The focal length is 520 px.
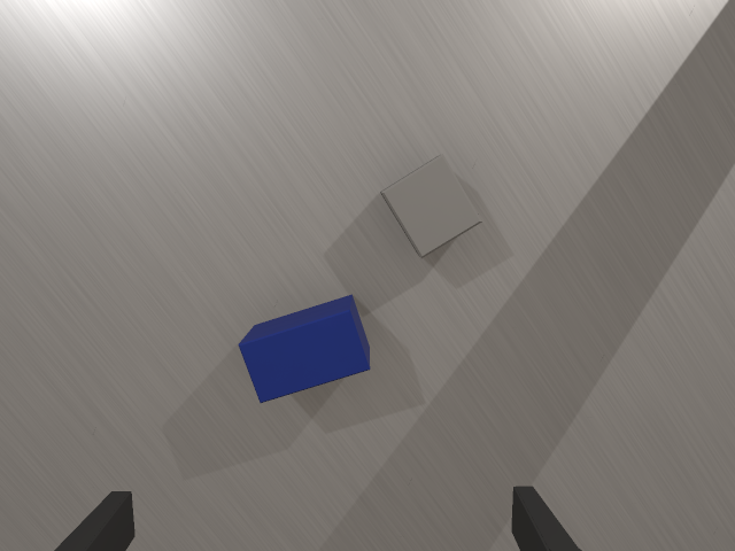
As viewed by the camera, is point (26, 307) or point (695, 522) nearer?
point (26, 307)

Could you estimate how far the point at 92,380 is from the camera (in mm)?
355

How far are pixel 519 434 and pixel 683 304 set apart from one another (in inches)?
5.55

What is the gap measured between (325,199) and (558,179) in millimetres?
151

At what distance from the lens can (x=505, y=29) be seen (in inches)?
12.52

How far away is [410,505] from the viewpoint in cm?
37.1

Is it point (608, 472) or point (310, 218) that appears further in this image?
point (608, 472)

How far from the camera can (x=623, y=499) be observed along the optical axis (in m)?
0.370

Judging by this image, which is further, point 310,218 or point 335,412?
point 335,412

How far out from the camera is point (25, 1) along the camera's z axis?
0.316m

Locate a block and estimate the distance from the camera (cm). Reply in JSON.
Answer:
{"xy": [306, 349], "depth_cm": 30.3}

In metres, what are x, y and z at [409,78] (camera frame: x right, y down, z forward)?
(0.026, -0.123, 0.323)

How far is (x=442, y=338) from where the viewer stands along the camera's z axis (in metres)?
0.350

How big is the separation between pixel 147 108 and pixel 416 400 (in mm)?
260

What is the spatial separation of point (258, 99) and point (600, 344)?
278 millimetres

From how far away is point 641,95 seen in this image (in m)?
0.324

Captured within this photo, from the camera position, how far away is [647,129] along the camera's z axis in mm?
328

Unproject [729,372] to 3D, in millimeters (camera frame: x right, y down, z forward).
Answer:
(249, 67, 354)
